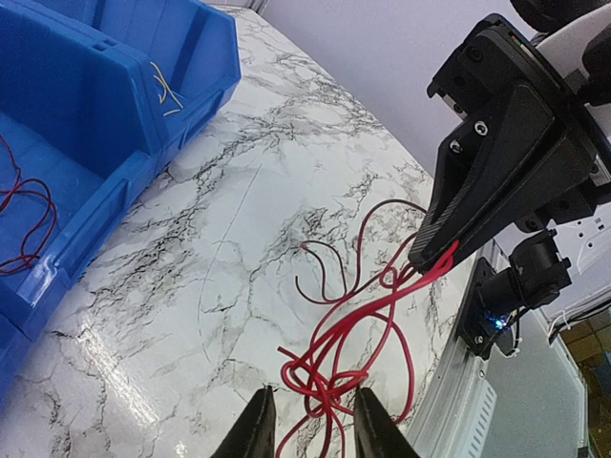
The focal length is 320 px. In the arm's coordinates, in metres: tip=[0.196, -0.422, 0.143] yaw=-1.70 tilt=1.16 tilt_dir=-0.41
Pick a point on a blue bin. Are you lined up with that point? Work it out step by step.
Blue bin: at (86, 128)
Where the gripper would land, going straight down: (209, 418)
Error right in the image ≈ -0.142 m
Error up in the image ≈ 0.165 m
Image right, in the arm's axes = (cos(yaw), sin(yaw)) = (cos(-1.70), sin(-1.70)) = (-0.129, -0.992)
Image up, in the arm's axes = (-sin(yaw), cos(yaw)) = (0.992, -0.129)
Move = error right × image right + error up × image up = -0.142 × (-0.129, -0.992) + 0.165 × (0.992, -0.129) = (0.182, 0.120) m
Target = tip + move = (0.196, -0.422) + (0.182, 0.120) = (0.378, -0.302) m
Length of the move = √(0.182² + 0.120²) = 0.218 m
Lined up (within 0.02 m)? 0.218 ≥ 0.02, so no
